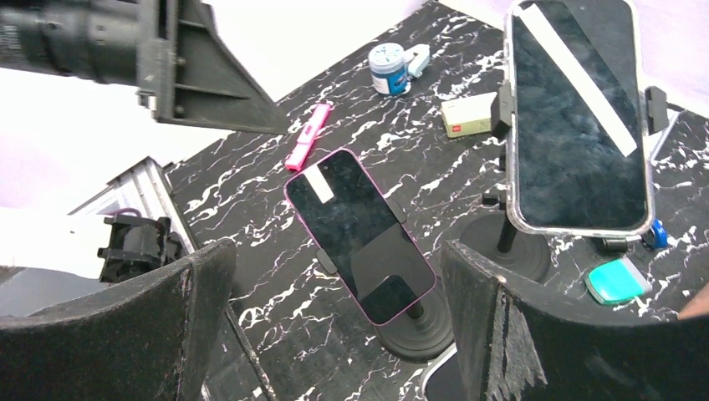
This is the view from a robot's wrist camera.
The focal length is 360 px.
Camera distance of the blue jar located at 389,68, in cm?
About 63.5 cm.
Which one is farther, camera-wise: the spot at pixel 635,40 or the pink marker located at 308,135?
The pink marker located at 308,135.
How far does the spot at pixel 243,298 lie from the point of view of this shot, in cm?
About 52.3 cm.
